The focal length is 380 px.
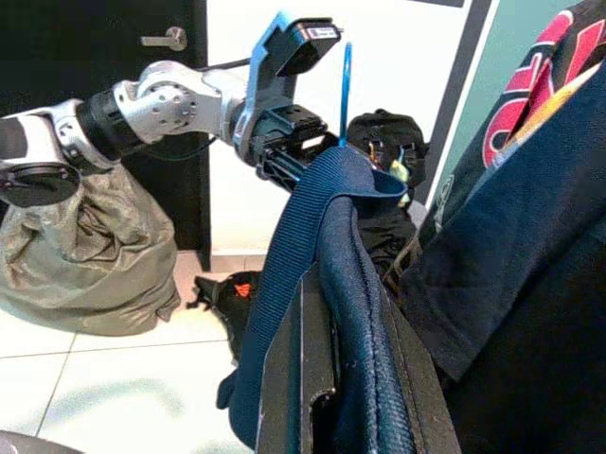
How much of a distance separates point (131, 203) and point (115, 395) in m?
0.478

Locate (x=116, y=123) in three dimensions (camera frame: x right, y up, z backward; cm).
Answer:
(-16.0, 8.2, -33.5)

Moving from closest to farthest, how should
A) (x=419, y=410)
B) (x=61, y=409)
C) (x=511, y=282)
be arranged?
(x=419, y=410)
(x=511, y=282)
(x=61, y=409)

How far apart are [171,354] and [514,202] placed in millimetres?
1019

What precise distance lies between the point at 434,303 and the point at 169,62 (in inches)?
11.53

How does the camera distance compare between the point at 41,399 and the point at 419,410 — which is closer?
the point at 419,410

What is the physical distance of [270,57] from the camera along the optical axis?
0.263m

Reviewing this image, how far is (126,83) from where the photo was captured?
1.101ft

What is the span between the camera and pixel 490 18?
1107 millimetres

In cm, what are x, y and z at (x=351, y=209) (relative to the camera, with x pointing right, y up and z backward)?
(1.6, 0.2, -11.8)

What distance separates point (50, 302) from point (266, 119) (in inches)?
38.72

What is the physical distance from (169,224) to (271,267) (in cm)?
99.9

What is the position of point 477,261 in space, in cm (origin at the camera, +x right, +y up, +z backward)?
(10.3, -2.6, -22.2)

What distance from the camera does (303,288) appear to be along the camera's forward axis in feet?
0.273

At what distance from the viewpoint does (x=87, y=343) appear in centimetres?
102.2

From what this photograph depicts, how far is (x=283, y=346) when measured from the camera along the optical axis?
7.2cm

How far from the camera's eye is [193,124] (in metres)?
0.348

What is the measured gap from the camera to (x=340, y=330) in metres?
0.072

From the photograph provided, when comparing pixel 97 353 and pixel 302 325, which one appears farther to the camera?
pixel 97 353

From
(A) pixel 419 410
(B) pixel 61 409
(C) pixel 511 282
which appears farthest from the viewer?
(B) pixel 61 409

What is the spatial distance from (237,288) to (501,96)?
3.246 feet

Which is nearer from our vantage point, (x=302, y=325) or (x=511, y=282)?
(x=302, y=325)

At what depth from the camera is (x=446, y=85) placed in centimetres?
120.8
